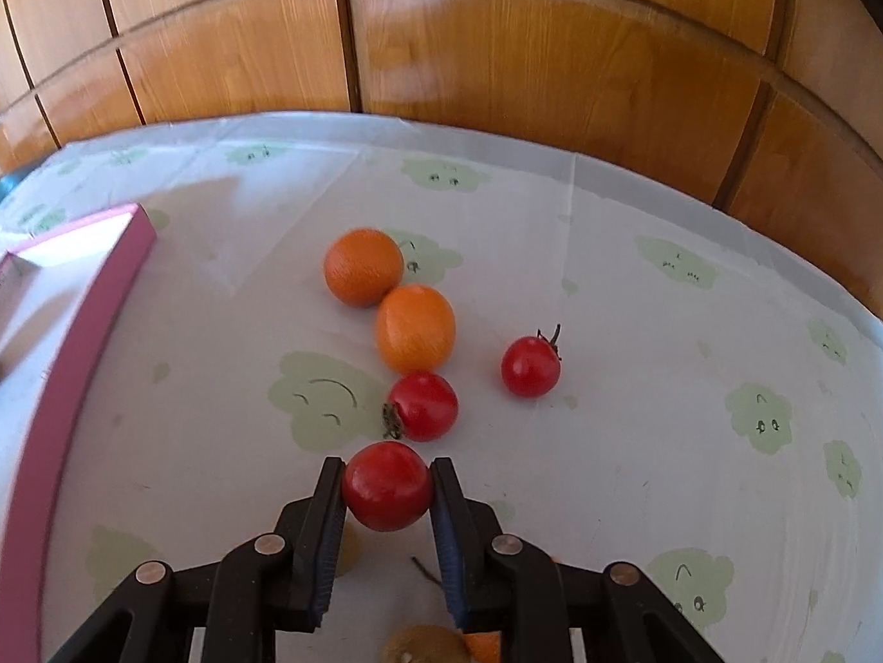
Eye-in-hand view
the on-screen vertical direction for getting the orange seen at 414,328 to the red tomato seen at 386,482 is down
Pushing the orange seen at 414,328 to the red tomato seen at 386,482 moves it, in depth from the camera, closer
